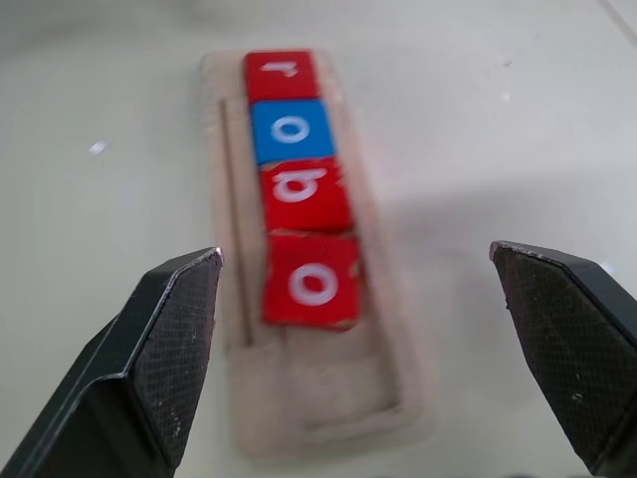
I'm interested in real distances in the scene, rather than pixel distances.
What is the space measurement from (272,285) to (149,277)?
5.6 centimetres

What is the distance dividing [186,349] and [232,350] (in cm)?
5.2

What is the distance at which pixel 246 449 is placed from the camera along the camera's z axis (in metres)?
0.111

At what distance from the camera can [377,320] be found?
130 millimetres

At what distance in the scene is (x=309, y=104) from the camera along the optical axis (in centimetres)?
16.6

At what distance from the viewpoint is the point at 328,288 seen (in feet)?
0.416

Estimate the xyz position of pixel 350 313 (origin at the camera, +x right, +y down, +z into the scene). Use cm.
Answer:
(1.2, 2.4, 12.5)

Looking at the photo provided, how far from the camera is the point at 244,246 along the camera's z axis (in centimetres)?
14.0

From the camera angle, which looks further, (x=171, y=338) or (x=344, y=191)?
(x=344, y=191)

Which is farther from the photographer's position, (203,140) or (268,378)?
(203,140)

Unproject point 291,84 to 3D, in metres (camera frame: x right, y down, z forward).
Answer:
(-0.010, -0.067, 0.170)

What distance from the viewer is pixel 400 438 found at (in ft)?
0.370

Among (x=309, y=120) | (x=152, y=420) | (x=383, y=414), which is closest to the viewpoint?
(x=152, y=420)

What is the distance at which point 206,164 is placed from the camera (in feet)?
0.517

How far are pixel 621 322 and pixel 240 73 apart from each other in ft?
0.553

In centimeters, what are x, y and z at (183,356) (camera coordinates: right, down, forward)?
(-2.4, 2.2, 7.2)

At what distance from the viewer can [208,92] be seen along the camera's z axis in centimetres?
17.2

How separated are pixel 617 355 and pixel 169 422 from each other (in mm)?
73

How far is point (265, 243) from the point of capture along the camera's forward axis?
140 mm

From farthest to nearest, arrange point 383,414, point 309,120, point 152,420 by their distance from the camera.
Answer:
point 309,120 → point 383,414 → point 152,420

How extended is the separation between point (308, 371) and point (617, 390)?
0.264ft

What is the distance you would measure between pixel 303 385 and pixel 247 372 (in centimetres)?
1.8

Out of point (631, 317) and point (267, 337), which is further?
point (267, 337)
